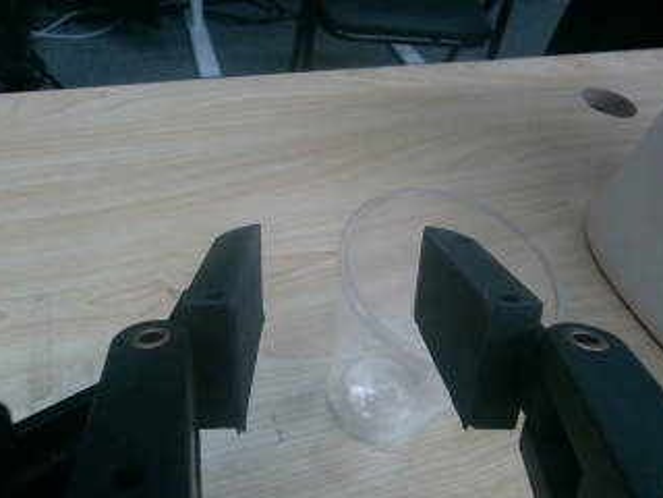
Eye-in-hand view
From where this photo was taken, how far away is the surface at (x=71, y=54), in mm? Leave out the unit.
1432
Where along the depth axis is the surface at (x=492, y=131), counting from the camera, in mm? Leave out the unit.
367
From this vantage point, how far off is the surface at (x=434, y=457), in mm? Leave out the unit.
196
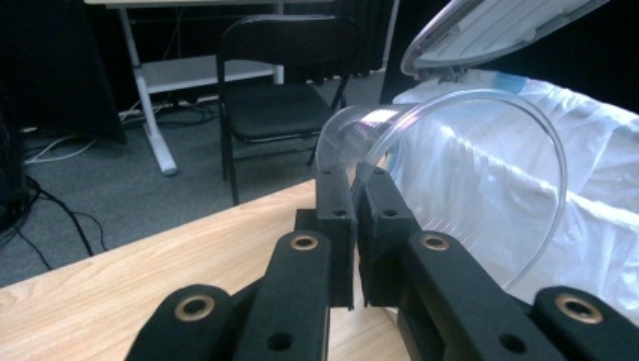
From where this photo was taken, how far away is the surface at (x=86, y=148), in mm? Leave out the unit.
1650
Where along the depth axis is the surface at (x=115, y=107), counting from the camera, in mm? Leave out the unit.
1393
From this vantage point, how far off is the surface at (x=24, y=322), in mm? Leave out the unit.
338
